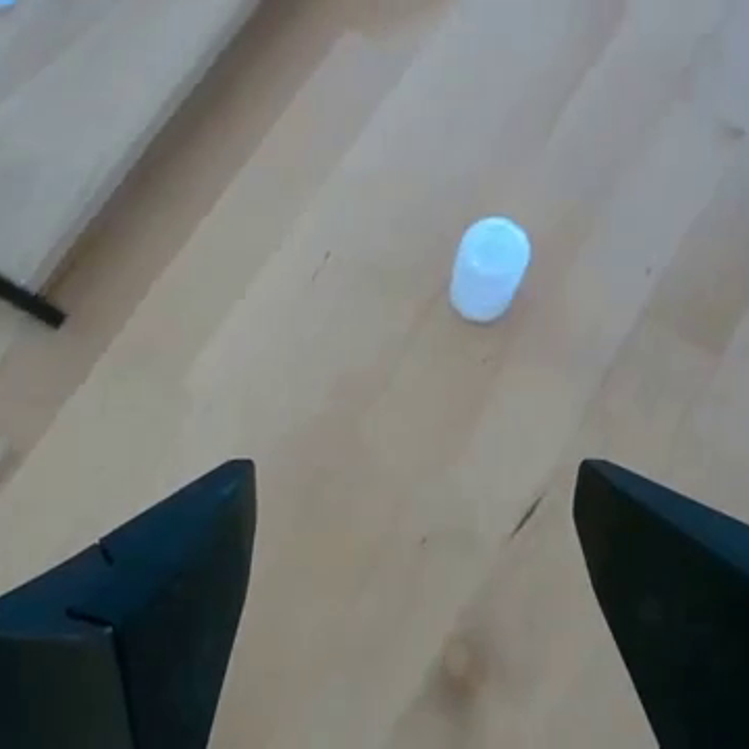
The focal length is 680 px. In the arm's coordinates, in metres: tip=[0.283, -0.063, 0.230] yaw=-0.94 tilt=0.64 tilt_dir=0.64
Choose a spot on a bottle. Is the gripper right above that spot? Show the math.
Bottle: at (492, 267)
Spot straight below the gripper: (377, 553)
Gap right in the image ≈ 0.052 m
Gap up in the image ≈ 0.124 m
Image right, in the arm's axes = (cos(yaw), sin(yaw)) = (cos(-0.94), sin(-0.94)) = (0.590, -0.808)
Image up, in the arm's axes = (-sin(yaw), cos(yaw)) = (0.808, 0.590)
Move = gap right * image right + gap up * image up = 0.052 * (0.590, -0.808) + 0.124 * (0.808, 0.590) = (0.131, 0.031) m
Target = tip + move = (0.283, -0.063) + (0.131, 0.031) = (0.414, -0.032) m
Distance to move = sqrt(0.131^2 + 0.031^2) = 0.135 m
Lined up (within 0.02 m)? 0.135 >= 0.02, so no
